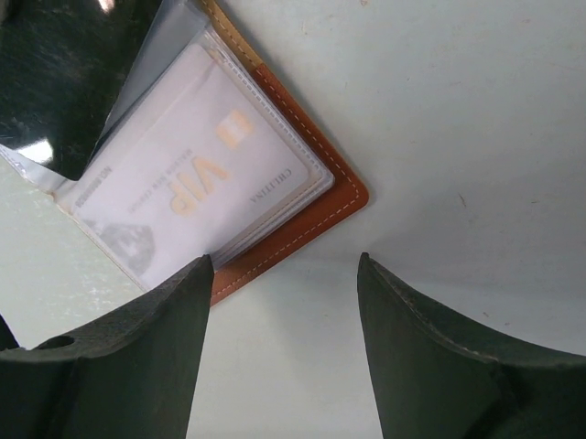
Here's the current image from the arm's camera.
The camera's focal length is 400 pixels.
Next: the surface at [128, 239] or the surface at [386, 397], which is closer to the camera?
the surface at [386, 397]
How far is the surface at [128, 239] located from the surface at [36, 165]? Use millimetres.
42 mm
Is the surface at [202, 186] less than 300 mm from the camera? Return a boolean.
true
Can you tell how far the surface at [273, 221] is from the camera? Use millimetres.
136 mm
please estimate depth for the surface at [493, 253]
Use millimetres.
138 mm
